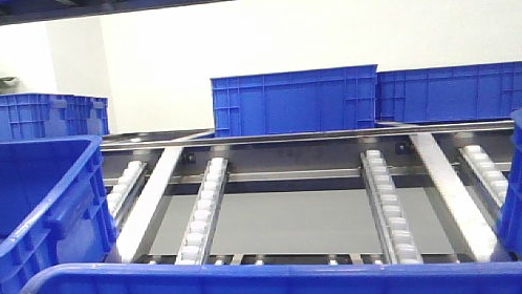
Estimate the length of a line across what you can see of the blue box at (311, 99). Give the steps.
True size ≈ 37.0 cm
Endpoints: (214, 106), (374, 96)
Size in the image = sqrt((374 - 214)^2 + (106 - 96)^2) = 160 px
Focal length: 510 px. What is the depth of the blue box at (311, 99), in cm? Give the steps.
Depth = focal length * true size / size in the image = 510 * 37.0 / 160 = 117.9 cm
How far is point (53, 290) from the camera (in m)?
0.428
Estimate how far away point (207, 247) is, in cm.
71.5
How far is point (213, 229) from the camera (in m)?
0.773
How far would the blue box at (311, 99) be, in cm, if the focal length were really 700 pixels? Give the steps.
Depth = focal length * true size / size in the image = 700 * 37.0 / 160 = 161.9 cm
